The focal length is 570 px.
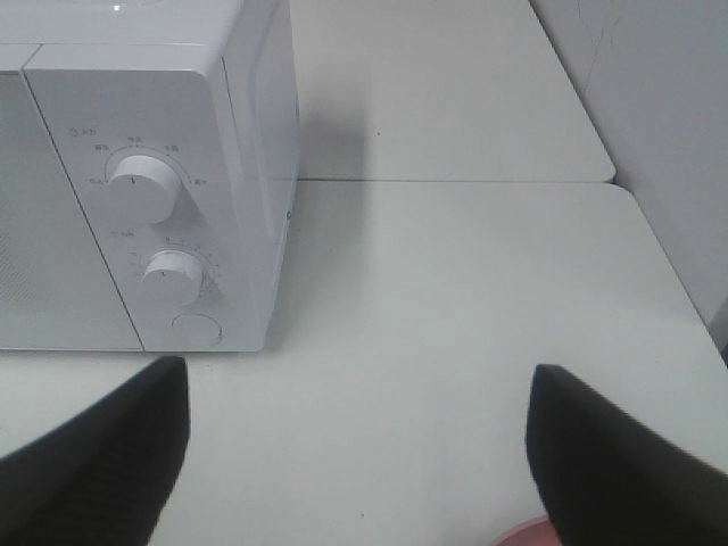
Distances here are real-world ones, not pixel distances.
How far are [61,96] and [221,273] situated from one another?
14.1 cm

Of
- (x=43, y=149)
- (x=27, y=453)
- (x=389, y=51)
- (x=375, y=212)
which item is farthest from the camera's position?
(x=389, y=51)

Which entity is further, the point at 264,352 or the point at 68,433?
the point at 264,352

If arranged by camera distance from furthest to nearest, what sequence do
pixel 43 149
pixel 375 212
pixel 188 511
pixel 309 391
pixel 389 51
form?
pixel 389 51 → pixel 375 212 → pixel 309 391 → pixel 188 511 → pixel 43 149

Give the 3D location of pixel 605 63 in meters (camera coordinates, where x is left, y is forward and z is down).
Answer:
(-0.285, 0.680, -0.225)

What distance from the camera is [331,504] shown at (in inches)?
14.66

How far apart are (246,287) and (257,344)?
6.4 centimetres

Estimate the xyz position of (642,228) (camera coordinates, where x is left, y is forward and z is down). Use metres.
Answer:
(-0.275, 0.569, -0.025)

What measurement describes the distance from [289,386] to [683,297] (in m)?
0.35

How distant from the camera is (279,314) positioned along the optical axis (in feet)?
1.60

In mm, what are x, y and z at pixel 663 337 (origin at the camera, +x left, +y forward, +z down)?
(-246, 472, 69)

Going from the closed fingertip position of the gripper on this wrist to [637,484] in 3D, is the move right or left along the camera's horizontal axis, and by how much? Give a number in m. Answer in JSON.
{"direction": "right", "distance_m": 0.039}

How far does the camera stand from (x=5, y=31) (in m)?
0.31

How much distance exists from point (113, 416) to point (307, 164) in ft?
1.87

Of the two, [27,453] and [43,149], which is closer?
[27,453]

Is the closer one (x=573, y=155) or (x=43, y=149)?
(x=43, y=149)

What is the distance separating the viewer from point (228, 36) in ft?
1.05

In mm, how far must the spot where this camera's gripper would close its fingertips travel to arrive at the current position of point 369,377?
329

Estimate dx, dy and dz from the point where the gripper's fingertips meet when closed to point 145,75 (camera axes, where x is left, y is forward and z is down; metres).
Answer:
(0.109, 0.164, -0.119)

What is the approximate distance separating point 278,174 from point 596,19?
0.47 metres

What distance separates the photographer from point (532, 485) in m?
0.38

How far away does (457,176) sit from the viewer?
630 millimetres

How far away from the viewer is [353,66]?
816mm

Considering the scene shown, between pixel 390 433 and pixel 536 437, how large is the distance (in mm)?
305

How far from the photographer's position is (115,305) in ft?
1.33

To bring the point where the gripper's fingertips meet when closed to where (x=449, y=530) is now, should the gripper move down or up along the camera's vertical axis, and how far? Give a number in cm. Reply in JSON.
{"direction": "down", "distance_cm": 14.3}

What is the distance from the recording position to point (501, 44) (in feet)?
2.83
